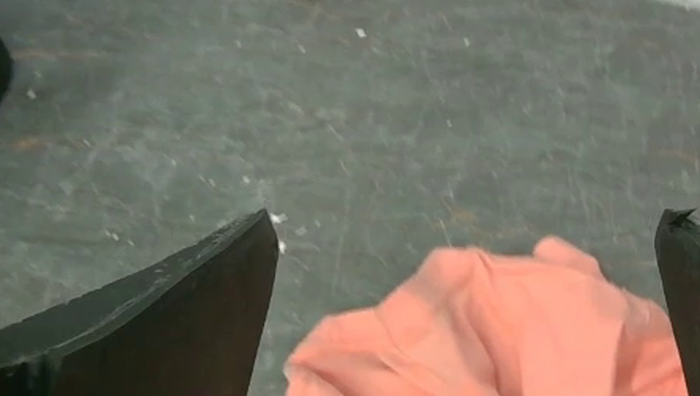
| the point at x=644, y=192 camera depth (inches) | 19.2 |
| additional distance the point at x=449, y=0 beyond the point at x=271, y=311 (inches) | 6.0 |
| distance from the point at x=381, y=211 to the point at x=208, y=90 (inches) | 7.9 |
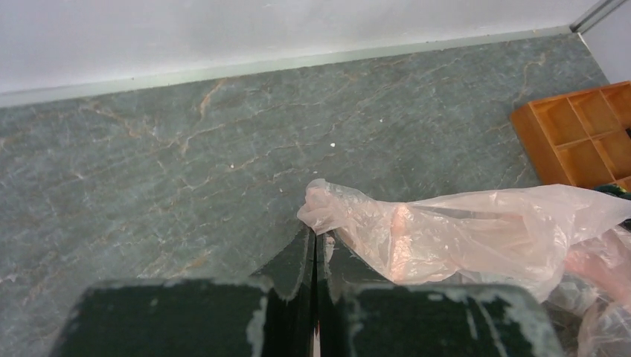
| the point at x=231, y=201 camera depth (inches) | 17.9 |
| distance from the point at x=28, y=317 to the point at x=20, y=27 (inches) | 13.3 |
